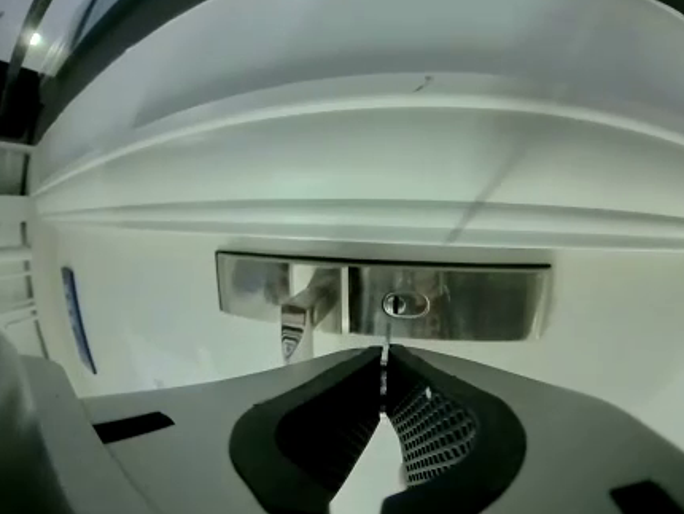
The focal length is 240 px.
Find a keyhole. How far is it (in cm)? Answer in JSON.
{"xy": [403, 303], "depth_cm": 19.7}
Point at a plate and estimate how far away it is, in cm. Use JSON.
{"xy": [478, 301], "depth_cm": 18.5}
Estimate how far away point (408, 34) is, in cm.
15.8
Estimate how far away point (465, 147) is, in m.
0.146
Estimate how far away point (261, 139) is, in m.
0.168
